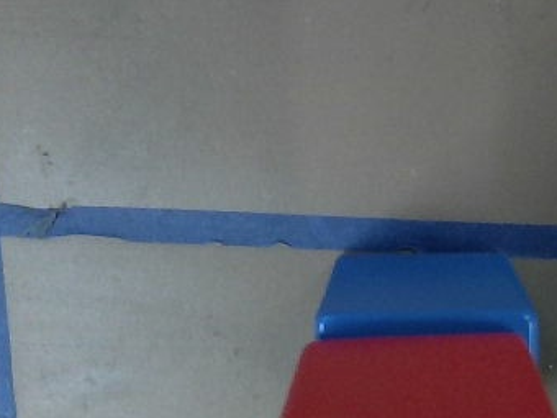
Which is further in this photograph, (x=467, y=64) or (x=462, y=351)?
(x=467, y=64)

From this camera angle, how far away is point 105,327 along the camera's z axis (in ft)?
0.755

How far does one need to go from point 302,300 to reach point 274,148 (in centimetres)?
4.4

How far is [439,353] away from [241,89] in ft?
0.304

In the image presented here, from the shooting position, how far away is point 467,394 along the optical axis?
0.139 metres

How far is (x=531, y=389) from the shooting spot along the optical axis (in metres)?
0.138

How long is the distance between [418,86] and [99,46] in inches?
3.36

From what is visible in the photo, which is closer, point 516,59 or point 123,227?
point 516,59

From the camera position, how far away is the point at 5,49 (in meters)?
0.217

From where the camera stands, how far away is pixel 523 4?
19.3 cm

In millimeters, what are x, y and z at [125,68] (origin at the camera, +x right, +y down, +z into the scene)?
(-40, -37, 213)

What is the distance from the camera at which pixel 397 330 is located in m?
0.165

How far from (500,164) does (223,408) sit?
0.358 feet

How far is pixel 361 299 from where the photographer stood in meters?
0.176

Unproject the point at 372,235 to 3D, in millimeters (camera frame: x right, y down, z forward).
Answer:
(26, 7, 211)

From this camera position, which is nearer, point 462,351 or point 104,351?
point 462,351

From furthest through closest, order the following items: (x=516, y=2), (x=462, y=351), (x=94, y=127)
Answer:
(x=94, y=127), (x=516, y=2), (x=462, y=351)

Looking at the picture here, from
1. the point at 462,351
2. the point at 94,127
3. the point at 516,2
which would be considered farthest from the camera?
the point at 94,127

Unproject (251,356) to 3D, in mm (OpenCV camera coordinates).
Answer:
(-8, 44, 225)

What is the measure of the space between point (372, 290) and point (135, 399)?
9.3cm

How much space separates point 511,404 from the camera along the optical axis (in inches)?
5.30

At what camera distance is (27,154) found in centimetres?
22.2

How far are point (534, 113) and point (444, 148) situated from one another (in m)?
0.025
